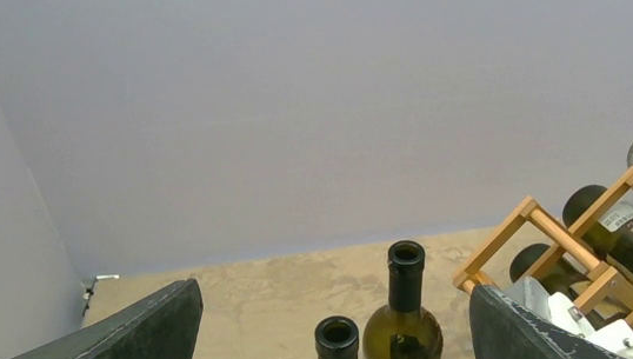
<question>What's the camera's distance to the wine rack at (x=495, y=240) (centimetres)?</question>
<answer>The image puts the wine rack at (x=495, y=240) at a depth of 53.5 cm.</answer>
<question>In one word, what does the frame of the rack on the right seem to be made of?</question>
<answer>Wood</answer>
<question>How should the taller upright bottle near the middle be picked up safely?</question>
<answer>Grip it gently but firmly around the neck and lift it straight up, keeping it clear of the bottle beside it.</answer>
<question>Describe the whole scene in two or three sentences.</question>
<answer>Two open dark glass bottles stand upright near the bottom centre, between two dark gripper fingers that reach in from the lower corners. On the right, a light wooden rack holds more dark bottles lying at an angle. Behind them are a mottled beige surface and a plain pale grey wall.</answer>
